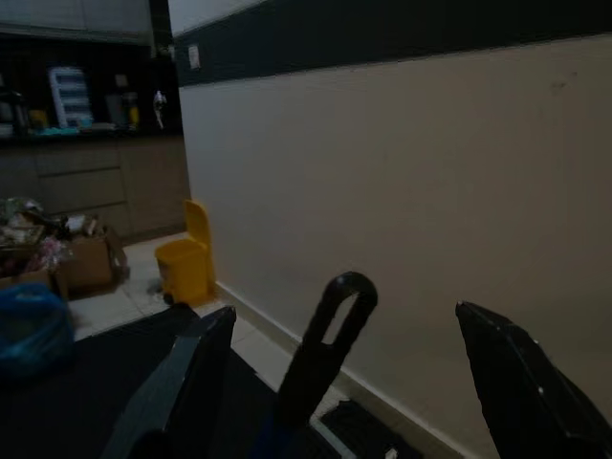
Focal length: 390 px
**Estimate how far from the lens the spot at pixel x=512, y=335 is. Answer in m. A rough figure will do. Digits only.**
0.09

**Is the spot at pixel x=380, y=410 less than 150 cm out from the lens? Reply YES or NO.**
YES

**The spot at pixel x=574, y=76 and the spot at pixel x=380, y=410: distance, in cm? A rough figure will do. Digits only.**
97

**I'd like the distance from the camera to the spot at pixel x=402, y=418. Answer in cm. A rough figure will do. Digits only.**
108

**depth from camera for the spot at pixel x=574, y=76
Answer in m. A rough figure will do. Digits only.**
0.63

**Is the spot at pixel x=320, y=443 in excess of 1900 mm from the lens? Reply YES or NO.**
NO

